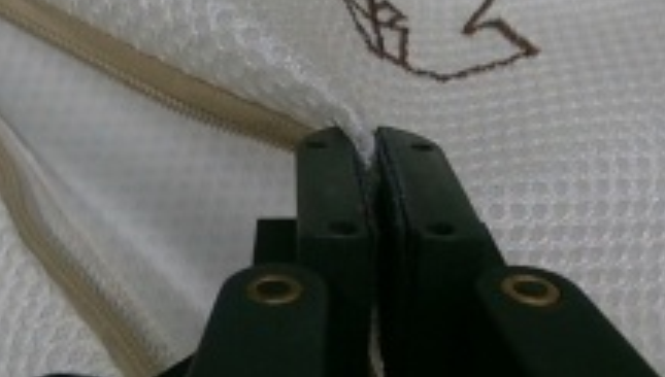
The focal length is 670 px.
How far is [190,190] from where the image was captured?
0.138 meters

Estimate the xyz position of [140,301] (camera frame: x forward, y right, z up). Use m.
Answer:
(0.128, -0.037, -0.022)

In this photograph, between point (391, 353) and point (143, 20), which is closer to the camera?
point (391, 353)

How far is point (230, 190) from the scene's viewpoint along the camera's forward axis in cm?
13.8

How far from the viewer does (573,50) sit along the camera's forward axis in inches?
7.00

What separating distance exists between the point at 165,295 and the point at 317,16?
0.273 ft

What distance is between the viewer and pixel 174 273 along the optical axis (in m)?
0.133

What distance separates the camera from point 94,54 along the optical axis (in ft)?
0.469

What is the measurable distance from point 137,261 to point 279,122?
4.0cm

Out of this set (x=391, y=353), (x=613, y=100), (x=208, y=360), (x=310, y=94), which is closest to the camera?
(x=208, y=360)

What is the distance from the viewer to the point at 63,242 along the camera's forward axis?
13.2cm

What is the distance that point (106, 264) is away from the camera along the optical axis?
0.132 m

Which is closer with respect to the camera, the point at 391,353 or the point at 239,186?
the point at 391,353

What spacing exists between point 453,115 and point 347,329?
0.097m

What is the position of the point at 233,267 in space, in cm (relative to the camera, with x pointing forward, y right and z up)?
(13.1, -1.9, -1.5)

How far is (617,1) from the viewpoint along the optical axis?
7.44 inches

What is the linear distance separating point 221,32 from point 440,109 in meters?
0.063

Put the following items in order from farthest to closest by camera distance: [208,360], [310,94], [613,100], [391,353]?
[613,100], [310,94], [391,353], [208,360]

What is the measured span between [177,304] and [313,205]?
5.6 centimetres

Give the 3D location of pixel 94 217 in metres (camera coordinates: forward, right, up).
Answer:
(0.139, -0.050, -0.006)

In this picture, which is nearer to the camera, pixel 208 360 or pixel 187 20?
pixel 208 360

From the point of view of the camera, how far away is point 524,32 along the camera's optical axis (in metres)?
0.181
